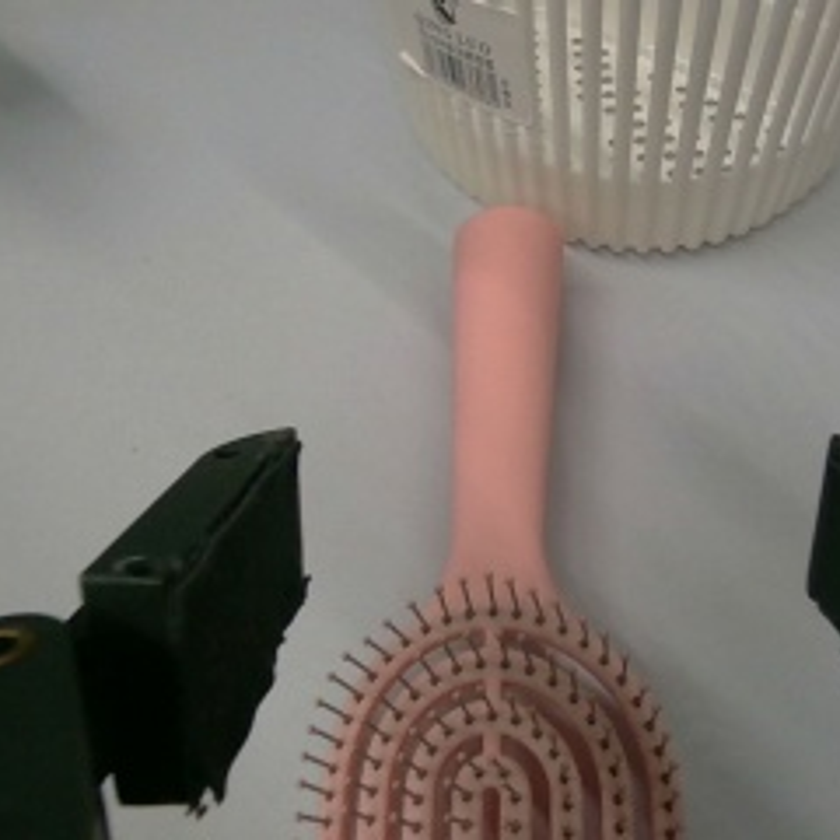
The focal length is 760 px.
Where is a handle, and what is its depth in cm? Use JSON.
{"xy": [512, 243], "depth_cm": 19.4}
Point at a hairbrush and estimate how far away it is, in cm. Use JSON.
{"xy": [491, 733], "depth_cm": 14.6}
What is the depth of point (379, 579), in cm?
18.1
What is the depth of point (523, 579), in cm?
15.4
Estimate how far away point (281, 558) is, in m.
0.091
